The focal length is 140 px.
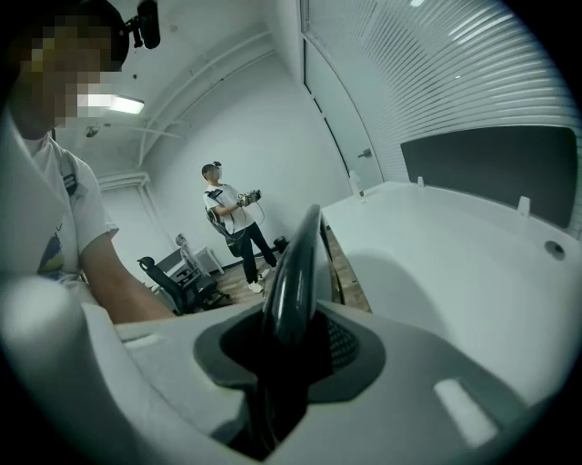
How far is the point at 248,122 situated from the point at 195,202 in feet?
5.987

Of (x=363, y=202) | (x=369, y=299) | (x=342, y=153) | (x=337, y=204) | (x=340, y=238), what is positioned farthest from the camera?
(x=342, y=153)

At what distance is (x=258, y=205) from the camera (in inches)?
91.61

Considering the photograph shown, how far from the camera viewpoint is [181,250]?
5.634 ft

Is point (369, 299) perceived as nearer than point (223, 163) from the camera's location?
Yes

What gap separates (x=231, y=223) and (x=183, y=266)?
151.2 cm

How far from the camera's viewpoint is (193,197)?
2.393 metres

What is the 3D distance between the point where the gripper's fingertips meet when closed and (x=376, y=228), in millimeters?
486

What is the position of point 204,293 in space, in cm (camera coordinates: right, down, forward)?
(-104.6, 72.2, 138.4)

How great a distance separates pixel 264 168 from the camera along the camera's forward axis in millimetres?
2107

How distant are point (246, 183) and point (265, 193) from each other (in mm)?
383

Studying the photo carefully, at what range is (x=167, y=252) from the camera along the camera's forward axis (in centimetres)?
286.8

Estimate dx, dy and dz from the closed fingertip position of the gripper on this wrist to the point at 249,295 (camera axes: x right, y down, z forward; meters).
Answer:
(-0.596, 0.830, 1.681)

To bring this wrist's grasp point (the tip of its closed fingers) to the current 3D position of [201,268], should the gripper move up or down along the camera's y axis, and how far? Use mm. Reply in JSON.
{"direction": "down", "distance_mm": 519}

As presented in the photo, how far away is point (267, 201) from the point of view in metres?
2.296

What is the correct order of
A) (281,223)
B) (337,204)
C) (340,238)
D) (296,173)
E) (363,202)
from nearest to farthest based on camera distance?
1. (340,238)
2. (363,202)
3. (337,204)
4. (296,173)
5. (281,223)

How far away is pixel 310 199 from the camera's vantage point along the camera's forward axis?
2.226m

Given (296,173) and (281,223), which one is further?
(281,223)

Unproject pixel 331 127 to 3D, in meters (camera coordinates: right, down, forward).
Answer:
(0.535, -1.451, 1.570)

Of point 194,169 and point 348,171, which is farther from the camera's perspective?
point 194,169

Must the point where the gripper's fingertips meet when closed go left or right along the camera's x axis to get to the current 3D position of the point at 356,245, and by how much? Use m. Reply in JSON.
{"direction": "right", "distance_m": 0.224}

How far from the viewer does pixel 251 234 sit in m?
1.814

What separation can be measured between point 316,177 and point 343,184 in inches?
18.04

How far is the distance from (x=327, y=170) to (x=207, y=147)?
7.152ft

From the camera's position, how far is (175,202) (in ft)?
8.072

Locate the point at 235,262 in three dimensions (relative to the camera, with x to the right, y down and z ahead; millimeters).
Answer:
(-1268, 662, 2867)

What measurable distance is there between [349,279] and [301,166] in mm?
1755
